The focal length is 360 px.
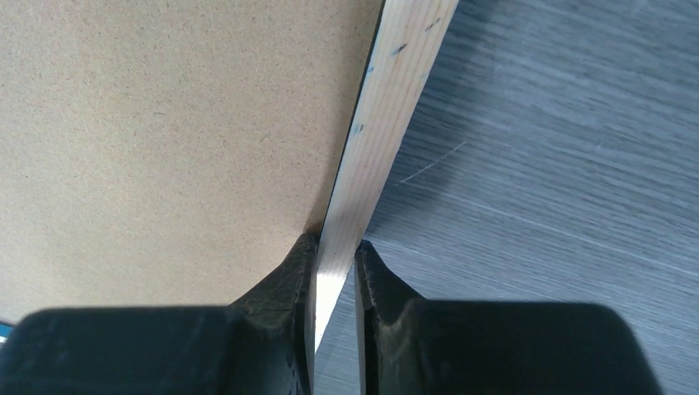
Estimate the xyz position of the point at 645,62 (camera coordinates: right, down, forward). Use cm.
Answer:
(7.7, -3.6, 9.1)

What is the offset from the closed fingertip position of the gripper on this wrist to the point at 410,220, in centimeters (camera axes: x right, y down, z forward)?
(2.9, -1.0, -0.7)

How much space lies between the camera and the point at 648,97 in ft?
0.32

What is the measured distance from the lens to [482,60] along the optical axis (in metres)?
0.10

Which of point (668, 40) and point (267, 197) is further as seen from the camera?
point (267, 197)

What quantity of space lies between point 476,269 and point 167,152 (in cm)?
13.5

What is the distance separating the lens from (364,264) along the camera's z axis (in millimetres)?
108

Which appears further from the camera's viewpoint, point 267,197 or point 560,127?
point 267,197

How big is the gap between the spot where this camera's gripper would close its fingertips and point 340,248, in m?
0.02

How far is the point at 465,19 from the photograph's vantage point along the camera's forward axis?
3.60 inches

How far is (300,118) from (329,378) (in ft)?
0.72

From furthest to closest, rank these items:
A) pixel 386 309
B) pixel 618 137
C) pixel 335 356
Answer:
pixel 335 356, pixel 618 137, pixel 386 309

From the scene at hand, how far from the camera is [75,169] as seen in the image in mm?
148

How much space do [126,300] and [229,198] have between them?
137 mm

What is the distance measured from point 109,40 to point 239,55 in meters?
0.04

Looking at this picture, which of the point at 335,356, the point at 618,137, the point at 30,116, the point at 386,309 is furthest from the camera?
the point at 335,356

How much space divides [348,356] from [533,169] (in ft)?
0.56

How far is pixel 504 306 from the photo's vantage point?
3.4 cm

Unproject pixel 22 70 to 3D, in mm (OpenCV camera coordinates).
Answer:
(-109, -44, 119)

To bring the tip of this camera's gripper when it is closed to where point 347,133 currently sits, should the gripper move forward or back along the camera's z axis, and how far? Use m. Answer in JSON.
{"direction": "back", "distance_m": 0.038}

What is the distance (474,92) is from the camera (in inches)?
4.09

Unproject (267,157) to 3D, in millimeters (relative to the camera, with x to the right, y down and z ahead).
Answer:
(-27, -16, 126)

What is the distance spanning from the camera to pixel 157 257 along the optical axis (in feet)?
0.60

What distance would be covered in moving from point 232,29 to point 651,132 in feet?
0.40

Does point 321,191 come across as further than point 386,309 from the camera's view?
Yes

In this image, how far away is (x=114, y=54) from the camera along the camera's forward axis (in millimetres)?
109

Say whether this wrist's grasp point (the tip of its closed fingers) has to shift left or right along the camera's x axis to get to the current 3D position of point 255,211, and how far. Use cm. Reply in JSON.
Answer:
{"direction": "left", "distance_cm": 3.4}
